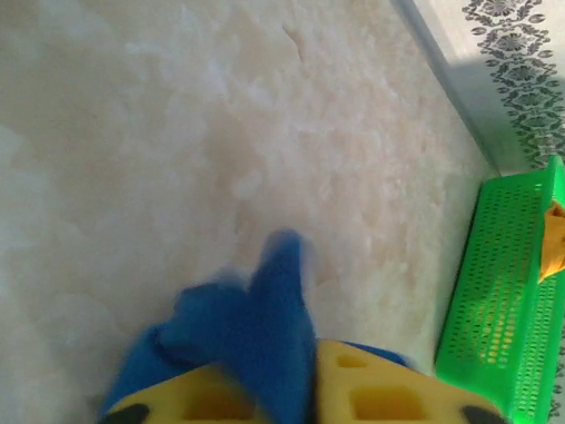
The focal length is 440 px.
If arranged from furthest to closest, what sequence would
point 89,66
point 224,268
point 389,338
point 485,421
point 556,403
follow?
1. point 556,403
2. point 389,338
3. point 224,268
4. point 89,66
5. point 485,421

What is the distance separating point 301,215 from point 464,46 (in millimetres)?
319

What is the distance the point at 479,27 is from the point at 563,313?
47.6 centimetres

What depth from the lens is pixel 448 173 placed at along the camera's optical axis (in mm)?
523

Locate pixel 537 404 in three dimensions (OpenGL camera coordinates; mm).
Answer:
(366, -276, -612)

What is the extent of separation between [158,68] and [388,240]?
10.79 inches

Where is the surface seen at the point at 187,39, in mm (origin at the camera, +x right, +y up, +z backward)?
(-49, 89, -226)

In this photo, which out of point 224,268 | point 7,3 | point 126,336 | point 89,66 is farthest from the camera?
point 224,268

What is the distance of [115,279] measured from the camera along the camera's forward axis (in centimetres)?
20.5

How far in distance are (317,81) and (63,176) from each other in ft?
0.620

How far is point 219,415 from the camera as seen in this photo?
0.243 feet

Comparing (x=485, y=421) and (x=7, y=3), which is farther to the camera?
(x=7, y=3)

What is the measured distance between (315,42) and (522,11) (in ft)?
0.819

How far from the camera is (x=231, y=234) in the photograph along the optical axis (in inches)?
10.20

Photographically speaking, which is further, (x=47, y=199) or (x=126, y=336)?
(x=126, y=336)

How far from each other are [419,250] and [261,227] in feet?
0.826

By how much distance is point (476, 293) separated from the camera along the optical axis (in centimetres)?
52.5

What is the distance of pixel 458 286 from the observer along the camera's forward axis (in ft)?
1.809

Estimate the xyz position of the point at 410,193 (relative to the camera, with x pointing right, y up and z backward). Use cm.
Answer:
(13.2, 1.9, -44.4)

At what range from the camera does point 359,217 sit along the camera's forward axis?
1.208ft

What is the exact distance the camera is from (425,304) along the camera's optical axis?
1.614 ft

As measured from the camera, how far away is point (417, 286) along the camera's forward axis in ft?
1.549
